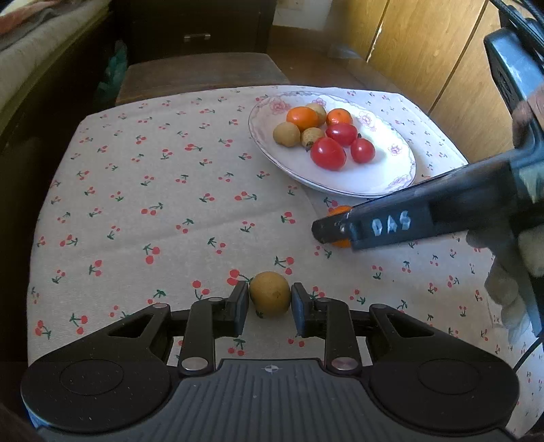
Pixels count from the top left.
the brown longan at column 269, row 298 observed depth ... 0.14 m
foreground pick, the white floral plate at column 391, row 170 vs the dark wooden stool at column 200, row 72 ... The white floral plate
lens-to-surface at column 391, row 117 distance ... 0.35 m
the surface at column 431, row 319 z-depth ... 0.18 m
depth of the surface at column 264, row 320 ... 0.16 m
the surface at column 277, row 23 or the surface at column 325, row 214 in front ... The surface at column 325, row 214
